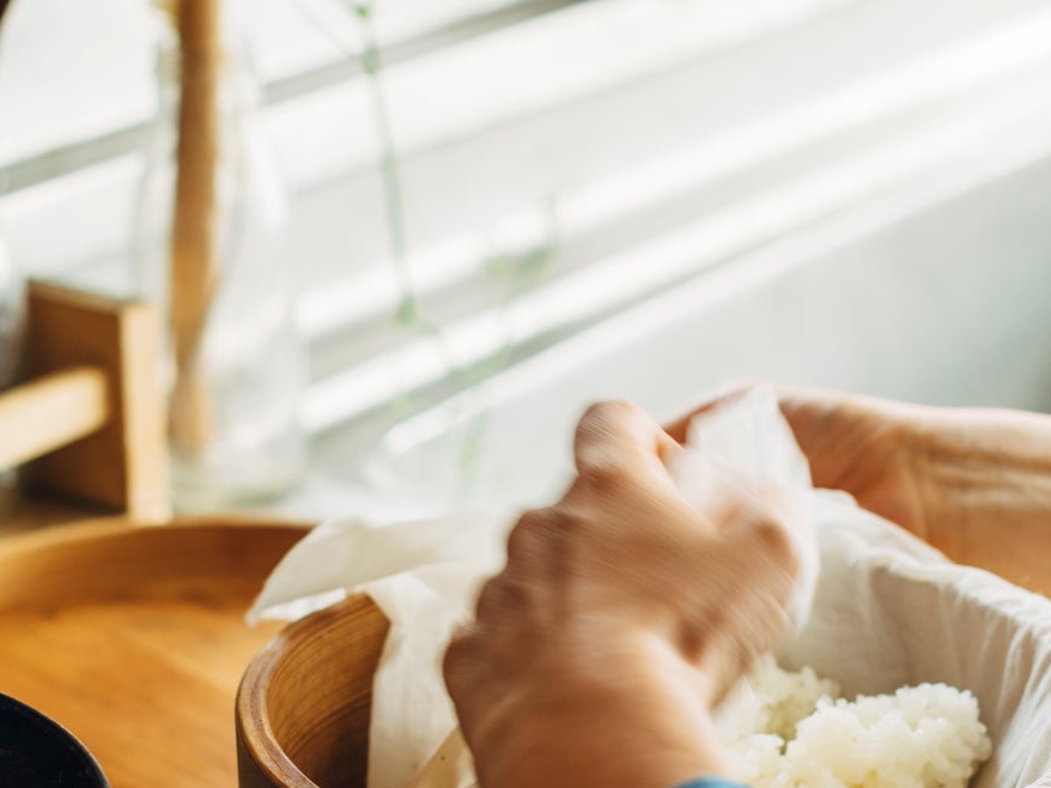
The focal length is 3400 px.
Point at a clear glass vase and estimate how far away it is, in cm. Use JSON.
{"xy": [224, 303], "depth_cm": 131.4}
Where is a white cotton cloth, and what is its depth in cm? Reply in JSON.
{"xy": [860, 631], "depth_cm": 98.9}
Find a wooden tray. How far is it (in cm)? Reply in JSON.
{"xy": [111, 677], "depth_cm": 114.3}
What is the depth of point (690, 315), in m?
1.66
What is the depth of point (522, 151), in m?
1.66
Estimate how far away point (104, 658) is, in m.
1.15
